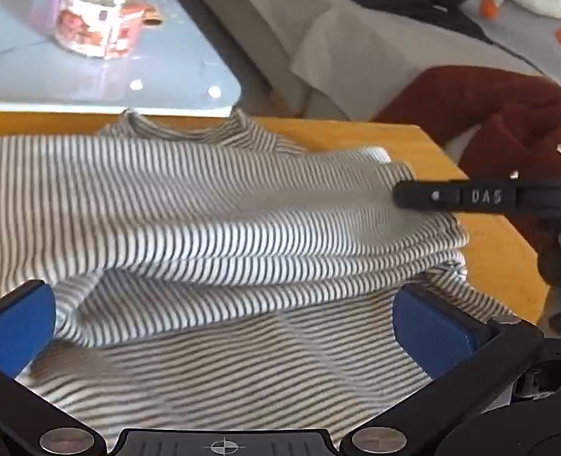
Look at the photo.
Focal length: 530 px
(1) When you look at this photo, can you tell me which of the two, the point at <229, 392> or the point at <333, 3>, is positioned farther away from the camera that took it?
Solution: The farther one is the point at <333, 3>.
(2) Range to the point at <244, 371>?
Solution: About 0.8 feet from the camera.
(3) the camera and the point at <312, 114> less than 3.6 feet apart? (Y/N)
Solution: N.
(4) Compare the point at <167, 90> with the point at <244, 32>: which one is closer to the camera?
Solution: The nearer one is the point at <167, 90>.
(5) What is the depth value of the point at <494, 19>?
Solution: The depth is 5.0 feet.
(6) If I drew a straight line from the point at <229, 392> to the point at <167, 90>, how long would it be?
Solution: 1.8 feet
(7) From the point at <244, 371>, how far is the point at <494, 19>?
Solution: ~5.4 feet
